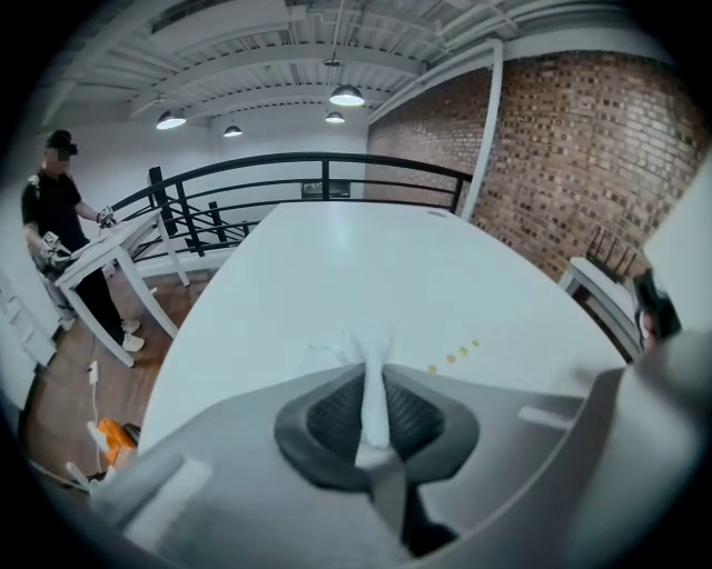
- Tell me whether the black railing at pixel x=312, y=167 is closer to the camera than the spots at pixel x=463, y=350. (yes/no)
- No.
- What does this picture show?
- A fisheye view from a gripper over a white table in a loft-like room, with a brick wall, a dark railing, hanging lamps and a person standing at another table.
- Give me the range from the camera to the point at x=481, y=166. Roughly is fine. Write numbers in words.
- One thousand two hundred twenty-six millimetres.
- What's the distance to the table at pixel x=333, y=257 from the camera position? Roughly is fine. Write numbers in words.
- Two hundred thirty-eight millimetres.
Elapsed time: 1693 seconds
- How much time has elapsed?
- 1693 seconds have elapsed.
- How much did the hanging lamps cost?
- The photo can't tell.
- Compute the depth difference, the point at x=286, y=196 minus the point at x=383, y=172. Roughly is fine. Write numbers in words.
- Six hundred ninety-two millimetres.
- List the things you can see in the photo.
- White tables, a gripper, a black railing, a brick wall, hanging lamps, a person in dark clothes, a wooden floor and an orange object.
